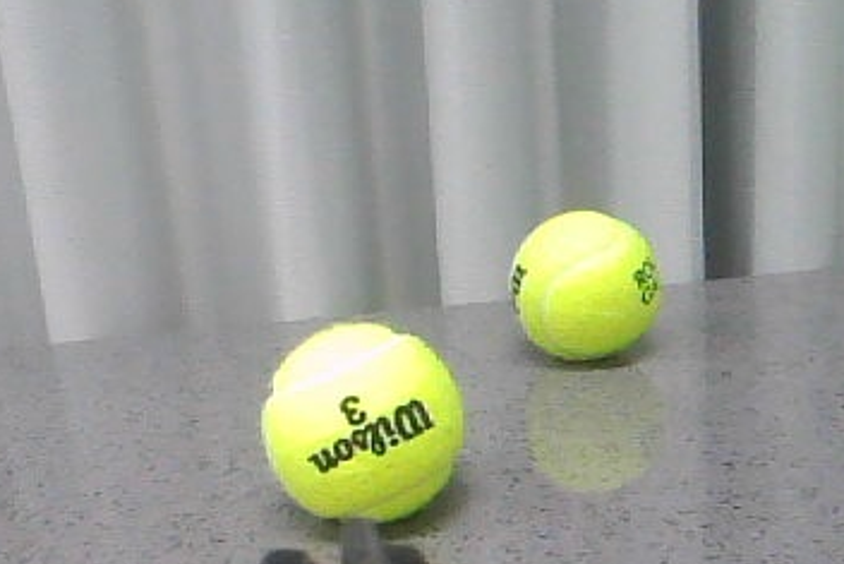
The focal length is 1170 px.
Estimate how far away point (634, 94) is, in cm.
64.1
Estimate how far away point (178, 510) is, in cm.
43.0
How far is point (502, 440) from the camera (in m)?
0.463
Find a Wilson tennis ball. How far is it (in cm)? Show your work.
Position in the image: (363, 423)
Opposite edges: (262, 422), (463, 422)
Size in pixels = 463 - 262 = 201 px
Physical size ≈ 6.7 cm
Distance = focal length × physical size / size in pixels = 1170 × 6.7 / 201 = 39.0 cm
